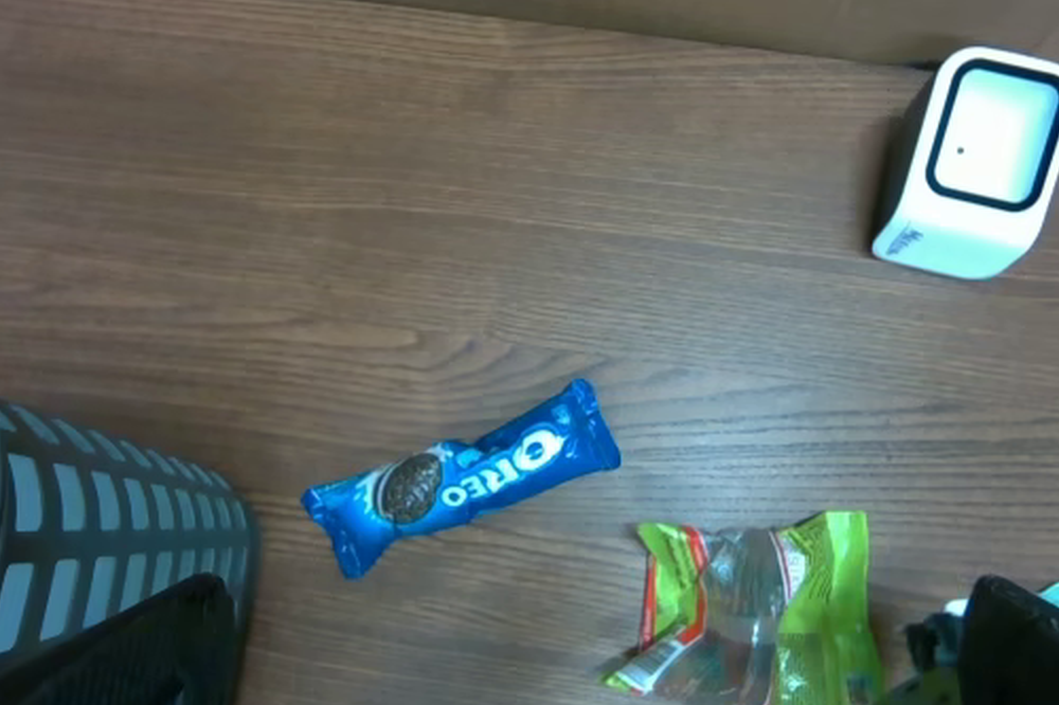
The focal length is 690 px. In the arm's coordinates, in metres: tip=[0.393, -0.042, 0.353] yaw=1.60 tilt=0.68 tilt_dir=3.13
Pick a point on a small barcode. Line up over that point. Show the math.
Small barcode: at (642, 670)
Where the gripper would land: (567, 544)
Error right in the picture ~ 0.044 m
Error up in the picture ~ -0.069 m
Picture right, in the arm's axes = (cos(yaw), sin(yaw)) = (cos(1.60), sin(1.60)) = (-0.029, 1.000)
Picture up, in the arm's axes = (-sin(yaw), cos(yaw)) = (-1.000, -0.029)
Move = error right * picture right + error up * picture up = 0.044 * (-0.029, 1.000) + (-0.069) * (-1.000, -0.029) = (0.068, 0.046) m
Target = tip + move = (0.393, -0.042) + (0.068, 0.046) = (0.461, 0.004) m
Distance to move = sqrt(0.068**2 + 0.046**2) = 0.082 m
Already lined up (within 0.02 m)? 0.082 >= 0.02, so no
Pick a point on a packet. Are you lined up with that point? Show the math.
Packet: at (757, 653)
Where the gripper would land: (567, 544)
Error right in the picture ~ 0.107 m
Error up in the picture ~ -0.057 m
Picture right, in the arm's axes = (cos(yaw), sin(yaw)) = (cos(1.60), sin(1.60)) = (-0.029, 1.000)
Picture up, in the arm's axes = (-sin(yaw), cos(yaw)) = (-1.000, -0.029)
Move = error right * picture right + error up * picture up = 0.107 * (-0.029, 1.000) + (-0.057) * (-1.000, -0.029) = (0.054, 0.109) m
Target = tip + move = (0.393, -0.042) + (0.054, 0.109) = (0.447, 0.067) m
Distance to move = sqrt(0.054**2 + 0.109**2) = 0.122 m
Lined up (within 0.02 m)? 0.122 >= 0.02, so no
